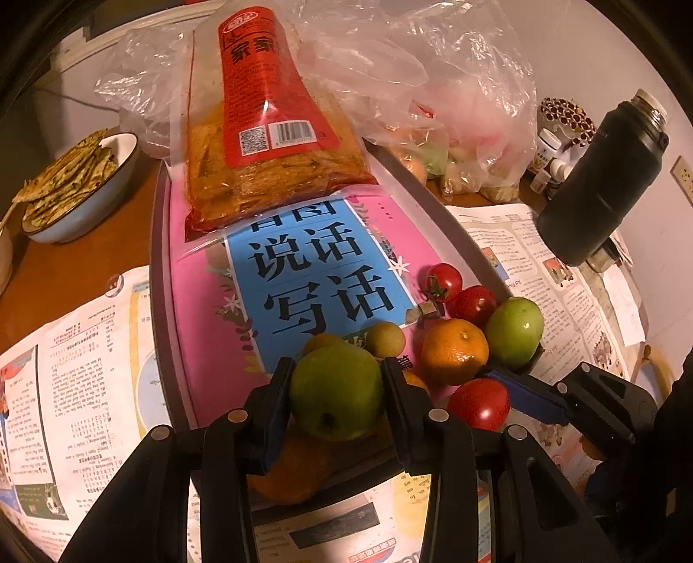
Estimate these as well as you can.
Operator: How far is it from the small yellow-green fruit seen at 385,340 over to the green apple seen at 335,396?
Robot: 67 millimetres.
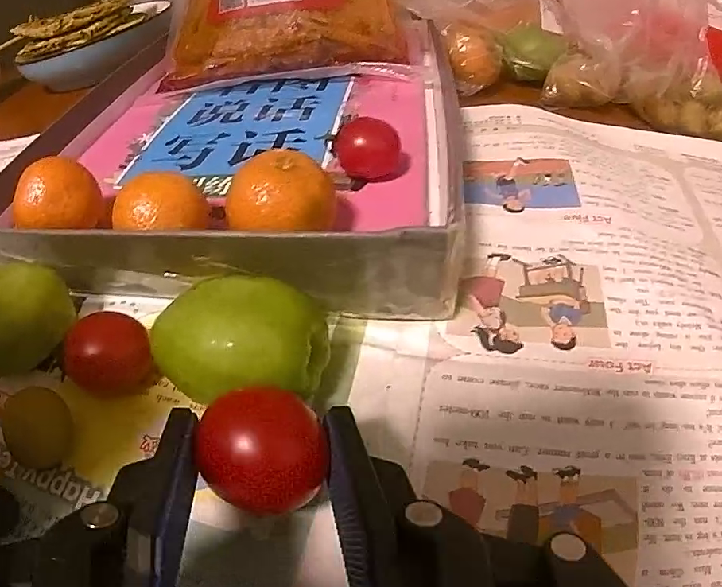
Operator: How far is it from pixel 441,281 over to the big green fruit seen at 242,337?
Robot: 67 millimetres.
